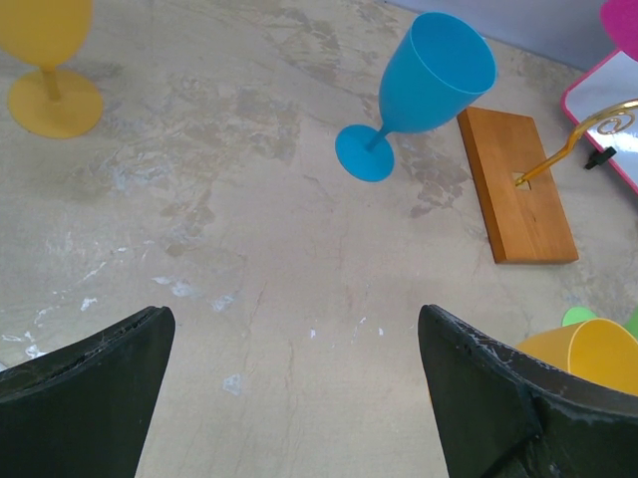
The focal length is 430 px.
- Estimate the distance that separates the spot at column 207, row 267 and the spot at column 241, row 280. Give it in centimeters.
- 3.2 cm
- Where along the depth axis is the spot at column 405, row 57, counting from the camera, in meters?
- 0.347 m
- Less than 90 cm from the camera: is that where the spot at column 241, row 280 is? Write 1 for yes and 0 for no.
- 1
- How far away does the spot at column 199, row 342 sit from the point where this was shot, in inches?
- 14.1 in
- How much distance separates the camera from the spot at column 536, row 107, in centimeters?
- 65.1 cm
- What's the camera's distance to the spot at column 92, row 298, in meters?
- 0.340 m
